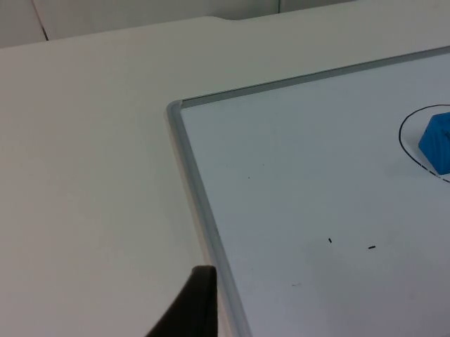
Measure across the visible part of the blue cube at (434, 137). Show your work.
Real span ~ 6.1 cm
Edges: (434, 115), (434, 168)
Span in pixels = 168 - 115 = 53 px
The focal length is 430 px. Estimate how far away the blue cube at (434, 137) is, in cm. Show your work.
Distance from the camera = focal length * real span / span in pixels = 430 * 6.1 / 53 = 49.5 cm
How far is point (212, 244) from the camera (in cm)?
43.5
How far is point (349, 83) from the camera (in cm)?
60.9
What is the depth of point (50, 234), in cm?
44.7
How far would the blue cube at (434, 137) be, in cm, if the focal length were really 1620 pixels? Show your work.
Distance from the camera = focal length * real span / span in pixels = 1620 * 6.1 / 53 = 186.5 cm
